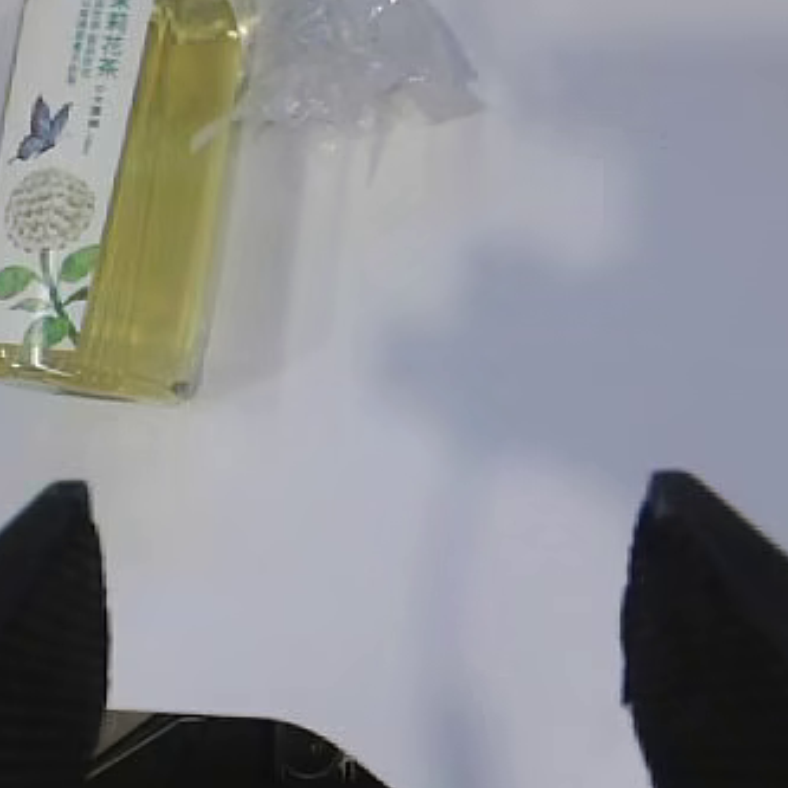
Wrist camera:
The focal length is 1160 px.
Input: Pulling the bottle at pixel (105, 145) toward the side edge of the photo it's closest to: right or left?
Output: left
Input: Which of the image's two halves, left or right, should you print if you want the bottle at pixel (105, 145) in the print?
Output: left
